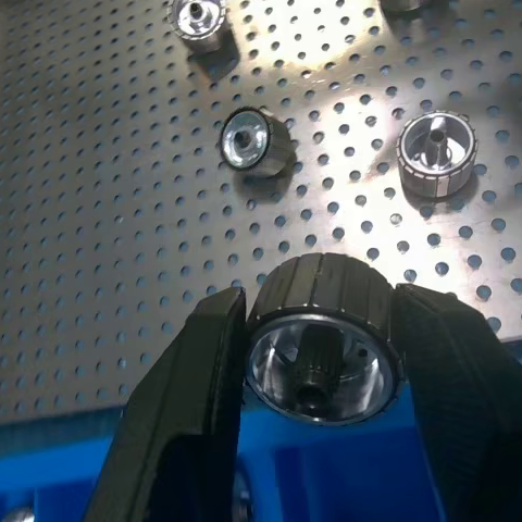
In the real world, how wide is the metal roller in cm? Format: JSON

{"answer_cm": 3}

